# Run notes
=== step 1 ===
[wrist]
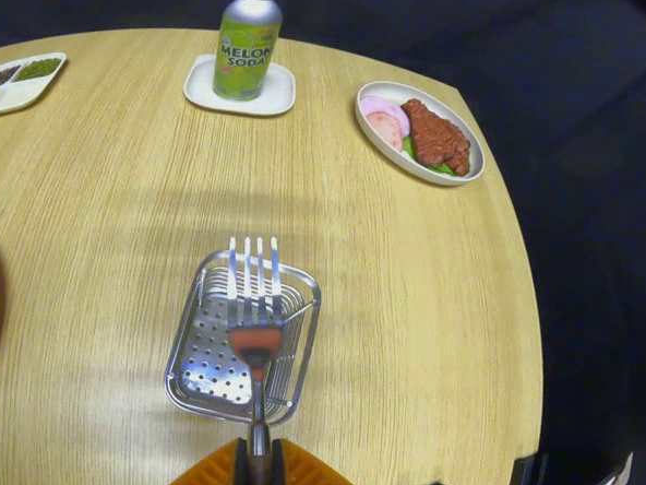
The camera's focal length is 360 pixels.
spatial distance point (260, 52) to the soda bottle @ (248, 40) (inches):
1.0
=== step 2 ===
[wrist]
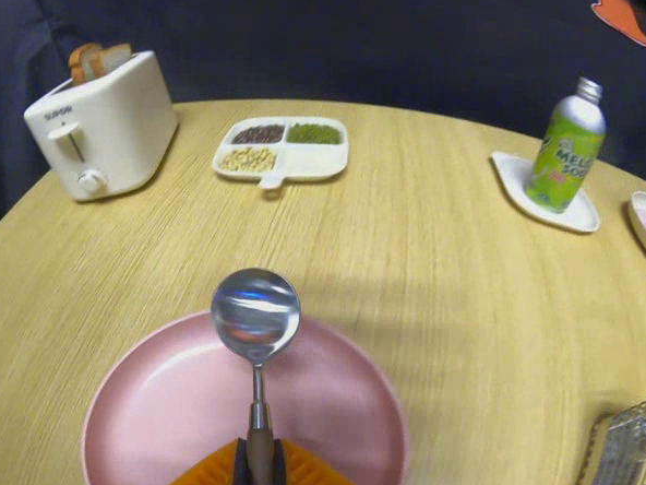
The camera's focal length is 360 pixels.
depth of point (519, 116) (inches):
23.0
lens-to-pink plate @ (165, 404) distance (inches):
8.0
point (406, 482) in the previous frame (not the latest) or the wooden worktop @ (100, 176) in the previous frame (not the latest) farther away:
wooden worktop @ (100, 176) in the previous frame (not the latest)
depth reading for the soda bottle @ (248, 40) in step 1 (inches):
12.4
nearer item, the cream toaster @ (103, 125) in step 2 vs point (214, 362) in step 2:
point (214, 362) in step 2
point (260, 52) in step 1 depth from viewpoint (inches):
13.3
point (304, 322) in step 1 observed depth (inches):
11.9
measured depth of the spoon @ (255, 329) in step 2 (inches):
6.1
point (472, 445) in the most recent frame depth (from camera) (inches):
7.9
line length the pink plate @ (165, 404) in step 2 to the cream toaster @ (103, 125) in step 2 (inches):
12.8
